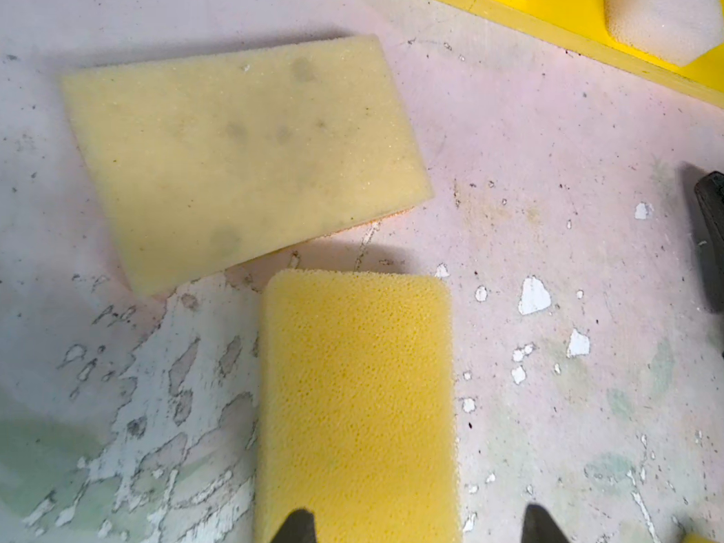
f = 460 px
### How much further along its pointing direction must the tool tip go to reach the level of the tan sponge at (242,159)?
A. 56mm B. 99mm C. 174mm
B

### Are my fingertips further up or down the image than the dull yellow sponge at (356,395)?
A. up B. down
B

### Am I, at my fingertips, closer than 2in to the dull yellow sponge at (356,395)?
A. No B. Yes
A

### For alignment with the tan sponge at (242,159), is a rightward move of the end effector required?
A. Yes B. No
B

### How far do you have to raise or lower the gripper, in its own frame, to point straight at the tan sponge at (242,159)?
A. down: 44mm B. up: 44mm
B

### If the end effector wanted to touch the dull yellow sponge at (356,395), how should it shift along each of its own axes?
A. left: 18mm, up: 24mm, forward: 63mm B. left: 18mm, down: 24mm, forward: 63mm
B

